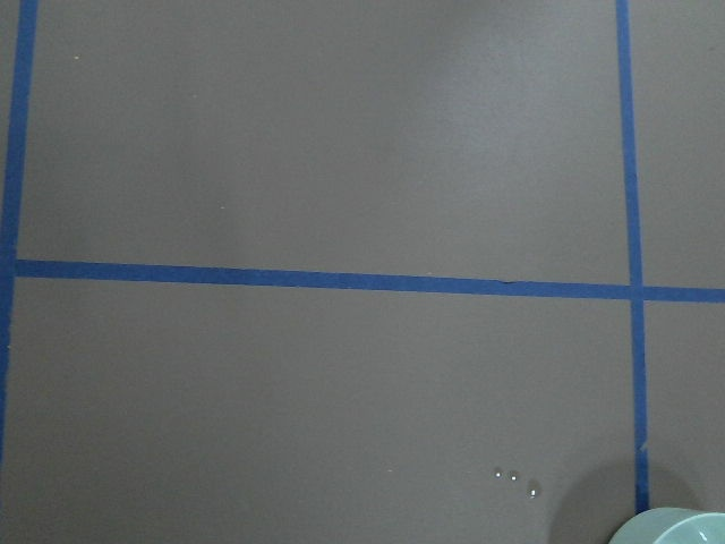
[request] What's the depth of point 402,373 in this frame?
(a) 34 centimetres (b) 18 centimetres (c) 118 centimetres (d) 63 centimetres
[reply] a
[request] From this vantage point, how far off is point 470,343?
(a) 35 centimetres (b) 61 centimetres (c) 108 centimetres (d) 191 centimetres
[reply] a
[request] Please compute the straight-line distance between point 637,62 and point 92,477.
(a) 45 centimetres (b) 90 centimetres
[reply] a
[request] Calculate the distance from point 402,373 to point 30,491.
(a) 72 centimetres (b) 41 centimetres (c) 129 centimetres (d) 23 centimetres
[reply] d
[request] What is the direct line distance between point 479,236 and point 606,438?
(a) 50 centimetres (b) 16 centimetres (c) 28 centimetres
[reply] b
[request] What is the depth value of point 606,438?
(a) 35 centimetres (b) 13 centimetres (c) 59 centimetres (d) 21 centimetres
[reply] a
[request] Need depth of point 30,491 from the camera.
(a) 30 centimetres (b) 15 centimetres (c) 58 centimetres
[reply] a
